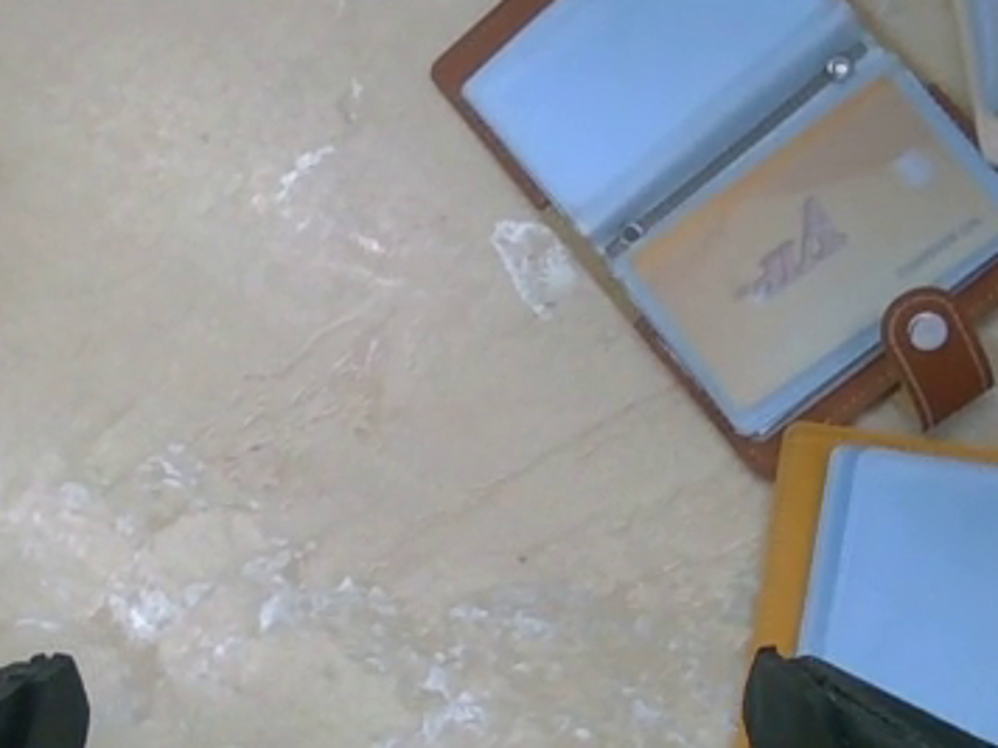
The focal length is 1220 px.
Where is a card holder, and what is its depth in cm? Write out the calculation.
Position in the image: (777, 200)
Edge pixels: (621, 304), (896, 57)
Apparent size = sqrt((896 - 621)^2 + (304 - 57)^2) = 370 px
Actual size ≈ 9.9 cm
Depth = focal length * actual size / apparent size = 1220 * 9.9 / 370 = 32.6 cm
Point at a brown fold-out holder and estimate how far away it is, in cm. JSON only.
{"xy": [940, 374], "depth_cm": 30.8}
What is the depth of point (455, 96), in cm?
36.8
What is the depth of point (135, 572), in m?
0.389
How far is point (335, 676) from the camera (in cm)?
36.8
